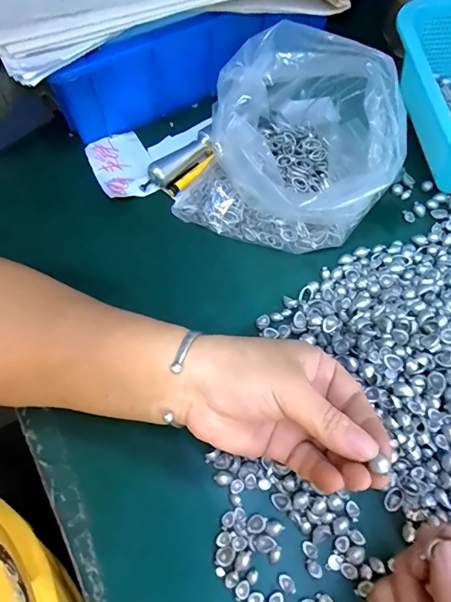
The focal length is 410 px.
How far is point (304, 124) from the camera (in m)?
0.280
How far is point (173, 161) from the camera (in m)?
0.355
